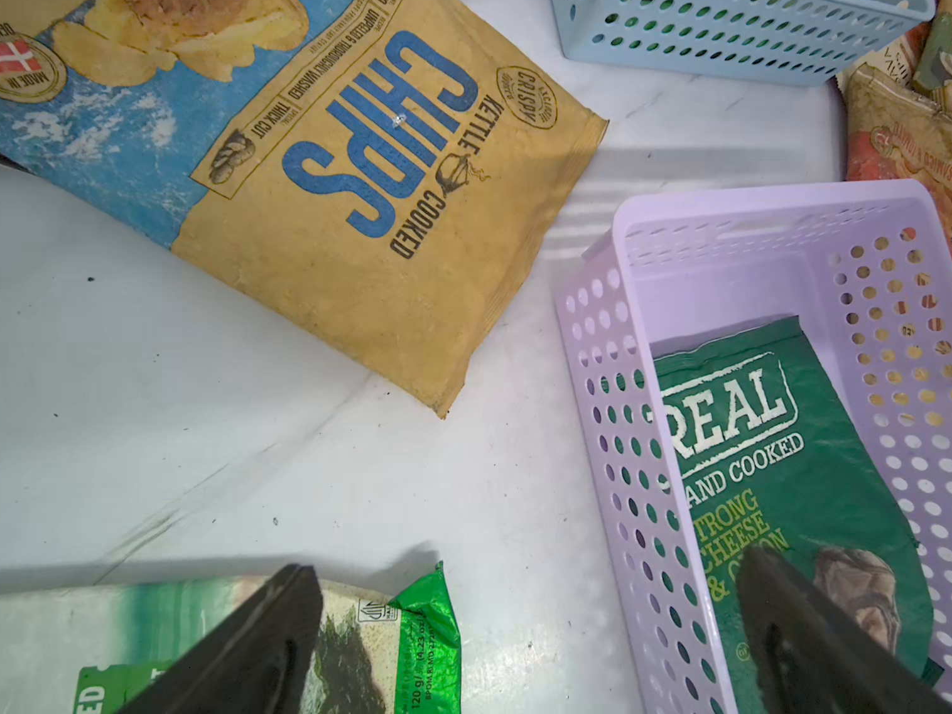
In the picture, is the blue-label CHIPS bag located at (292, 113) further left or further right than the lilac basket located at (879, 265)?
Answer:
Left
Which horizontal direction does the blue basket located at (691, 16) take toward the lilac basket located at (879, 265) in this image, right or left?
Answer:
Right
If the blue-label CHIPS bag located at (292, 113) were slid to the lilac basket located at (879, 265), which way would it move in the image, down or up?
Answer:
Down
If the robot picked up the blue-label CHIPS bag located at (292, 113) and carried it to the lilac basket located at (879, 265), would that object end up farther from the camera or closer to it than where it started?
Answer:
Farther
which way does the blue basket located at (691, 16) move in the image to get to the lilac basket located at (879, 265), up or down?
Answer:
Down
